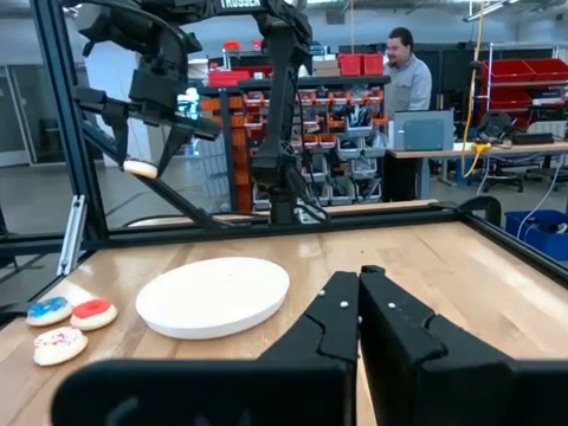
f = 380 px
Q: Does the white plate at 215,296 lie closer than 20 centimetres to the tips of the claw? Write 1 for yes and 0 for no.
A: 0
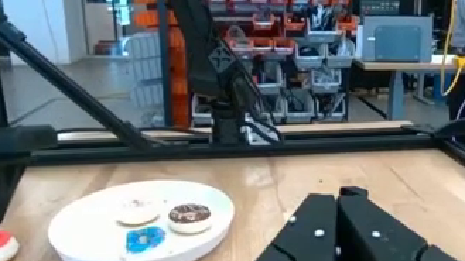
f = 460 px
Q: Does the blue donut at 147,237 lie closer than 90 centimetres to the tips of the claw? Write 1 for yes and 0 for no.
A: 1
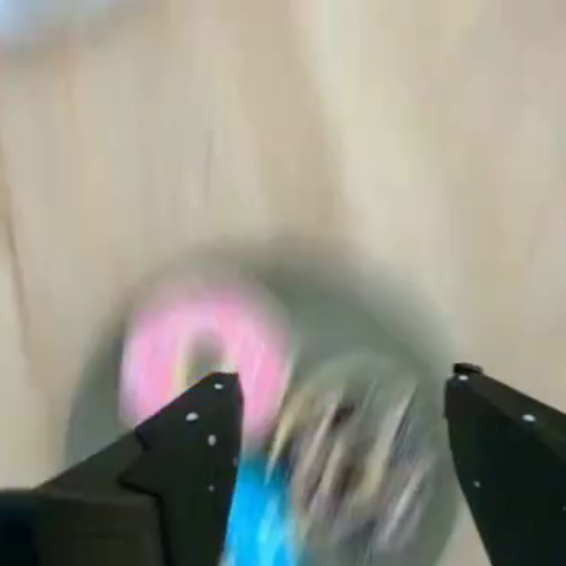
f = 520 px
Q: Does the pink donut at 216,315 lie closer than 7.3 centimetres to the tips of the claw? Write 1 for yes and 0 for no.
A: 0
